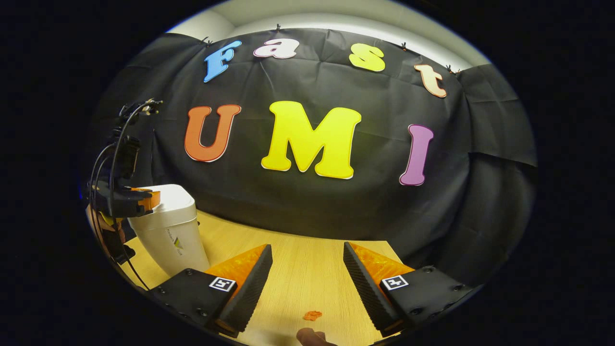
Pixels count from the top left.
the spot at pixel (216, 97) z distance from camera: 53.2cm
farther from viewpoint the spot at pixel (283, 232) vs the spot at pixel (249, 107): The spot at pixel (283, 232)
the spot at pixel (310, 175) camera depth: 57.3cm
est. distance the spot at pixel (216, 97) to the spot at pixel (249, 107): 20.6cm
